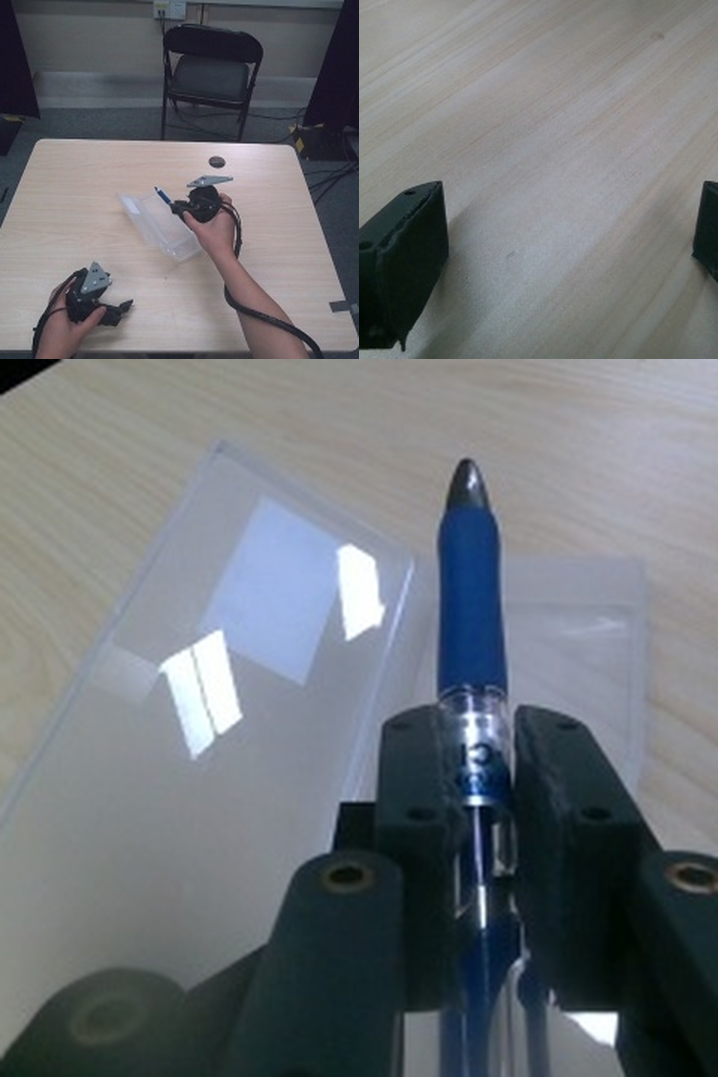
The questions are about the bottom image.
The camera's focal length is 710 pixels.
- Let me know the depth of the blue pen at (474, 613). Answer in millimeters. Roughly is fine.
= 112
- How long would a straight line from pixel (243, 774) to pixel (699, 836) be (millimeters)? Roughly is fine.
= 116
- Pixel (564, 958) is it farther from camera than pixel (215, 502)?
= no
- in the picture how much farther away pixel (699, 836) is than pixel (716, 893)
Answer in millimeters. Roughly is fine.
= 108
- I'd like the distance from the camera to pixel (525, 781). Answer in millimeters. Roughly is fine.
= 89
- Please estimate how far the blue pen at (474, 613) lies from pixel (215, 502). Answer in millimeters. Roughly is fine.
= 115
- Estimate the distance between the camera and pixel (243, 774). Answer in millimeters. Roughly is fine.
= 175
